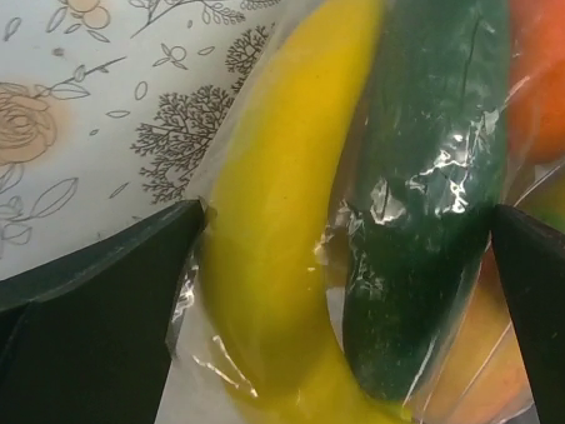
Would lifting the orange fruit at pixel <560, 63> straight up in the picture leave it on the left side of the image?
no
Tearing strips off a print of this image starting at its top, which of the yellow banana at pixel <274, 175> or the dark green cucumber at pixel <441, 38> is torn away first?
the dark green cucumber
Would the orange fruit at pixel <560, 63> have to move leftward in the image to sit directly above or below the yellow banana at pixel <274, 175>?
yes
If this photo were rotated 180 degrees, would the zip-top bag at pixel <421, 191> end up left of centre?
yes
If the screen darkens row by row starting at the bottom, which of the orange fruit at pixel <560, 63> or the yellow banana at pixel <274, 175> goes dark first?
the yellow banana
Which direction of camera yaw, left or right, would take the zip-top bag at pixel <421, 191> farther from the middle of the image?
left
